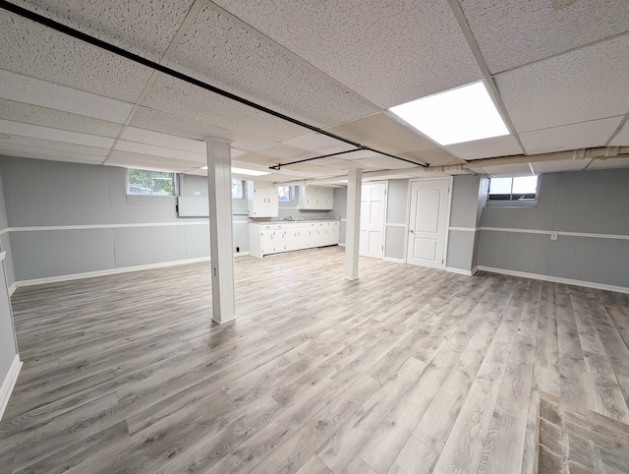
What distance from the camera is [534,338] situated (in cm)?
278

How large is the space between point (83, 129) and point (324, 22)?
2813mm

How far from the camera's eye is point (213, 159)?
2785 mm

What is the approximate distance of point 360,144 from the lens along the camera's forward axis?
9.80 ft

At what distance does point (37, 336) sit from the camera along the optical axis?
265 cm

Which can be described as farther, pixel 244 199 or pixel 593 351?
pixel 244 199

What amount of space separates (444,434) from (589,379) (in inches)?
65.0

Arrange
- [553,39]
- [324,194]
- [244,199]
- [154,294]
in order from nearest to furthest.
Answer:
[553,39] → [154,294] → [244,199] → [324,194]

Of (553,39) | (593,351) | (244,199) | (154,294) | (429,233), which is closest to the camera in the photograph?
(553,39)

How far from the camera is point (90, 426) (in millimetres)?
1616

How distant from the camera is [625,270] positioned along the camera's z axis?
433cm

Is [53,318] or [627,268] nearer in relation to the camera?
[53,318]

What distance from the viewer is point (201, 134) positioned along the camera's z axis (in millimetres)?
2639

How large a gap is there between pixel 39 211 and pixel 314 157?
4.93m

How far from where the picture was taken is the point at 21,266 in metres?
4.17

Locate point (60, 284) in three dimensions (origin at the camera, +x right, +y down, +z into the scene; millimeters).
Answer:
(-4548, 853, 4336)

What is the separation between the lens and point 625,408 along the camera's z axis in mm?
1809

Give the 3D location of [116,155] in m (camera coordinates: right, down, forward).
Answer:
(-3.12, -1.28, 3.82)

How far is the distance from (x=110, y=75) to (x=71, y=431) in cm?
228

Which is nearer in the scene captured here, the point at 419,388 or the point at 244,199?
the point at 419,388

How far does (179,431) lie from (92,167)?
535 cm

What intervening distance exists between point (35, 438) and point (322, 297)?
309 cm

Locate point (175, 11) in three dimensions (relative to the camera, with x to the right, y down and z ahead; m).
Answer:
(-0.57, -0.93, 0.99)
